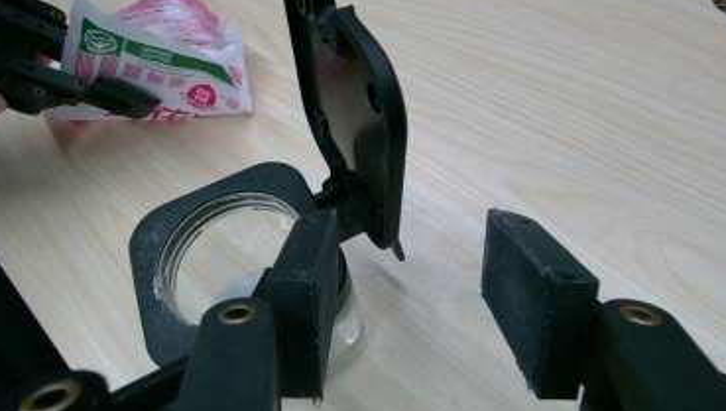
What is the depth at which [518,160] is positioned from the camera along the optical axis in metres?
0.27

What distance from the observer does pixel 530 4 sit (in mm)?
363

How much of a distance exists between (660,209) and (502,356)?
132 millimetres

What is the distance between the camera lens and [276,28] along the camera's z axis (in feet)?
1.24

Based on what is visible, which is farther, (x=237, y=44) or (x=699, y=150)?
(x=237, y=44)

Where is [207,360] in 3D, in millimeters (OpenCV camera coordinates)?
(-22, 22, 60)

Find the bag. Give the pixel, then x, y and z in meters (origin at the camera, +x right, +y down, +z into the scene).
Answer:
(156,56), at (-0.130, -0.094, 0.273)

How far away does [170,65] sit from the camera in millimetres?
280

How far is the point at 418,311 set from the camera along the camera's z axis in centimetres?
22.3

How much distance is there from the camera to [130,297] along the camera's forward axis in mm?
246

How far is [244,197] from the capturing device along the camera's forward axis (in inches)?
6.87

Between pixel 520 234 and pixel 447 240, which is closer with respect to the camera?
pixel 520 234

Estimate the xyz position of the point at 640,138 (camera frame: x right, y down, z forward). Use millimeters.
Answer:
(181, -44, 273)

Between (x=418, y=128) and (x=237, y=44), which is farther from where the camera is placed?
(x=237, y=44)

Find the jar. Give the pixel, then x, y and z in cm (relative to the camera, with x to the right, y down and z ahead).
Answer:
(219,240), at (-8.6, 2.1, 25.6)

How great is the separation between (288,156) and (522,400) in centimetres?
20.2

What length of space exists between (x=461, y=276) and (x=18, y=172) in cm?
31.8

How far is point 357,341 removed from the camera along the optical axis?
7.86 inches

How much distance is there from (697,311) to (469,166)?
14.4 cm
